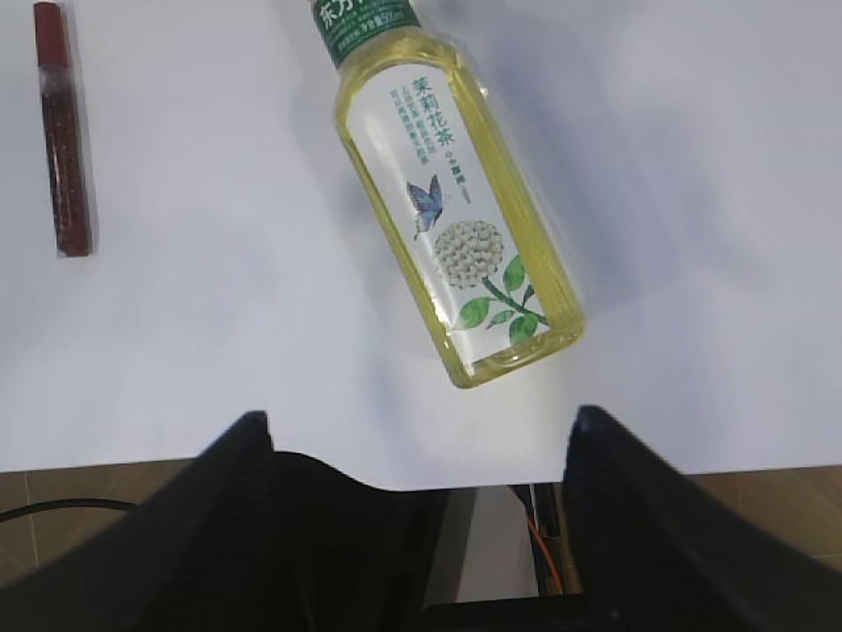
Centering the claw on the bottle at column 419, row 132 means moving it 0.4 cm right and 2.7 cm up.
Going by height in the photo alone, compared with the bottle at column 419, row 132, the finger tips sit lower.
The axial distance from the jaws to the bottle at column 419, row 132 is 14.9 cm.
